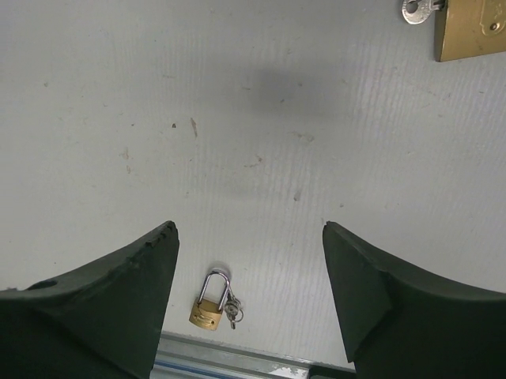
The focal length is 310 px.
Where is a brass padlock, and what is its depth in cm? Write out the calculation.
Location: (206, 313)
Edge pixels: (199, 294), (224, 304)
Apparent size = sqrt((224 - 199)^2 + (304 - 294)^2) = 27 px
True size: about 2.6 cm
Depth = focal length * true size / apparent size = 310 * 2.6 / 27 = 29.9 cm
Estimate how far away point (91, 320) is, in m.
0.069
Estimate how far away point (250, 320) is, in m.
0.313
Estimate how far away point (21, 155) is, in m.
0.277
